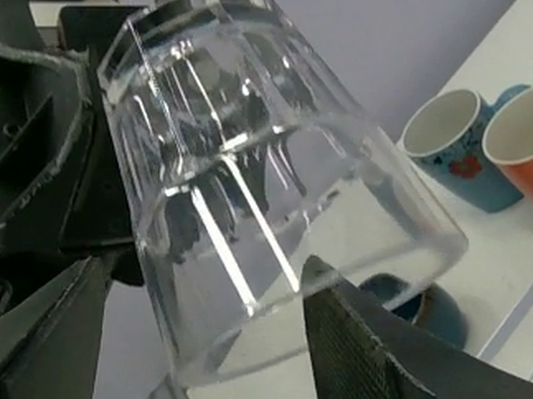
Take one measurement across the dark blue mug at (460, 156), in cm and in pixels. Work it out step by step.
Actual span ≈ 9.7 cm
Edge pixels: (459, 197), (464, 90)
Span in the image = √((464 − 459)² + (197 − 90)²) = 107 px
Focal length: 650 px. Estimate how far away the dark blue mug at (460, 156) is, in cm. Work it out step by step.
Depth = focal length × actual span / span in the image = 650 × 9.7 / 107 = 58.9 cm
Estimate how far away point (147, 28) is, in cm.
13.7
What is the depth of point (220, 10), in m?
0.134
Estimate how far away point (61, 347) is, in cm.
10.5
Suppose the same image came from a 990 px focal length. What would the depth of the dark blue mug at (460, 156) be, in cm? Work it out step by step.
Depth = focal length × actual span / span in the image = 990 × 9.7 / 107 = 89.7 cm
